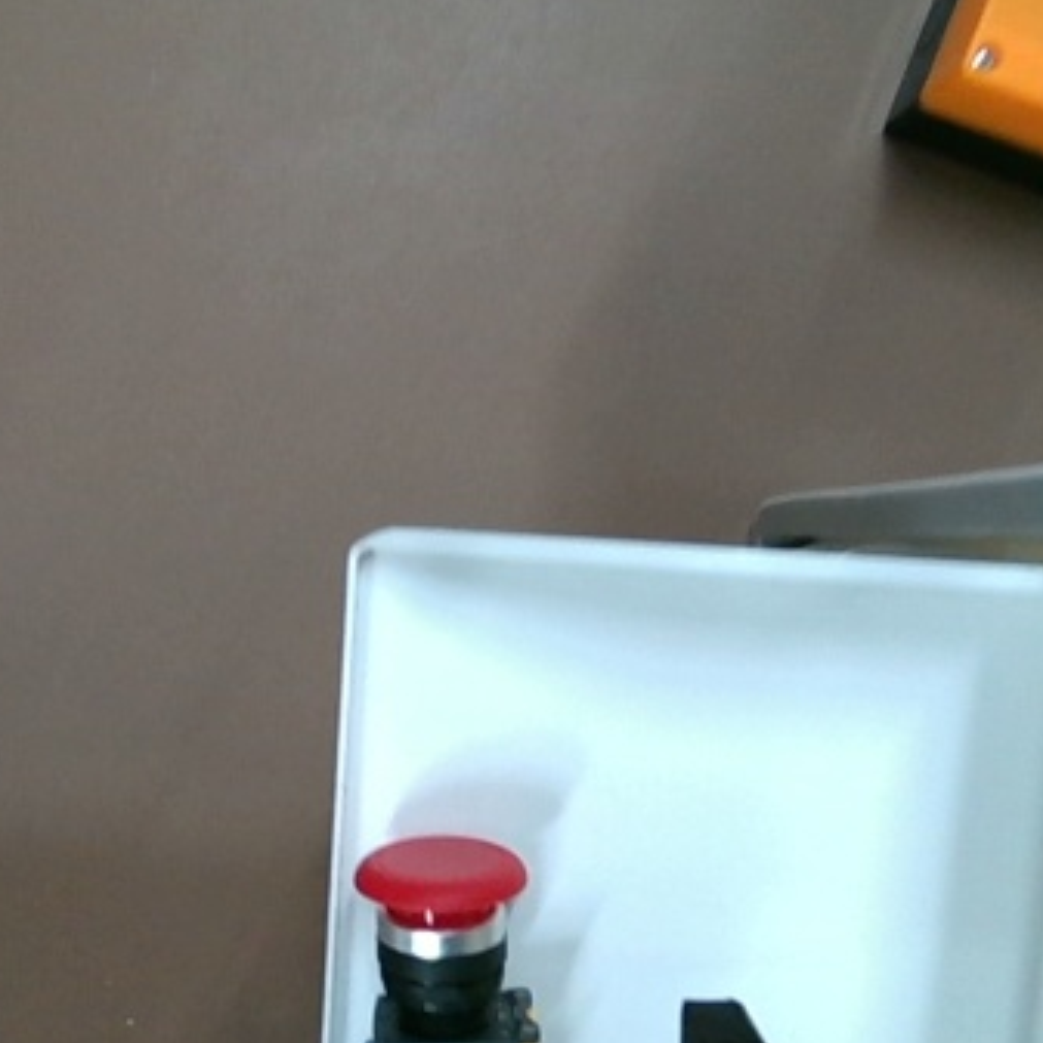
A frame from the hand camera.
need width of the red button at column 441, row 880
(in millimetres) Probably around 35 millimetres.
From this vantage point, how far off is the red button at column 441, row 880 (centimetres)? Its depth is about 24.4 centimetres.
